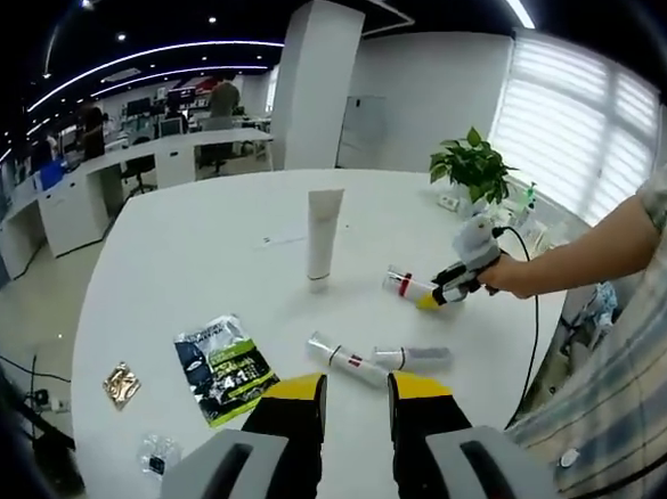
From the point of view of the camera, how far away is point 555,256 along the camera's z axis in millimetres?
226

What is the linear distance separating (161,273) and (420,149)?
279.5 centimetres

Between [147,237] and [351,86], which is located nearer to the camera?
[147,237]

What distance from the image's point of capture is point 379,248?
1.898ft

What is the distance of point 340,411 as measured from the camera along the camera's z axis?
0.818 ft

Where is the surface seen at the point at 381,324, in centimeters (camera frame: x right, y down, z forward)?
(7.9, 12.4, 38.0)

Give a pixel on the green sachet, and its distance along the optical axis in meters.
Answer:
[224,369], 0.274 meters

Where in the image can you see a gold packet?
[120, 382]

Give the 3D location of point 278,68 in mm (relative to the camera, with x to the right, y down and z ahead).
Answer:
(-721, -2222, 2292)

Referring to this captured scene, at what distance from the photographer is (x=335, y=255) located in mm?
529

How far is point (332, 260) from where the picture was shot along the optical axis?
51.4cm

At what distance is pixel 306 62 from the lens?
6.443 feet

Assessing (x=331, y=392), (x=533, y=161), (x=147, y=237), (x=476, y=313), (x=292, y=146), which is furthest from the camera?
(x=292, y=146)

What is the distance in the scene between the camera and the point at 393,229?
68.4 centimetres

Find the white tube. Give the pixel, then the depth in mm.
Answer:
(323, 236), 380 mm

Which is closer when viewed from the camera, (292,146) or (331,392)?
(331,392)

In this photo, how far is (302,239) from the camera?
56.7 cm

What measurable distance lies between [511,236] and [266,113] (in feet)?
17.746

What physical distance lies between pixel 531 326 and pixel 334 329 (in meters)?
0.459

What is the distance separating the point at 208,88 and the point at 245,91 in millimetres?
1285

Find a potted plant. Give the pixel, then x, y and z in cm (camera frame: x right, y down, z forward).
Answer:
(472,168), at (54.5, -33.6, 80.5)
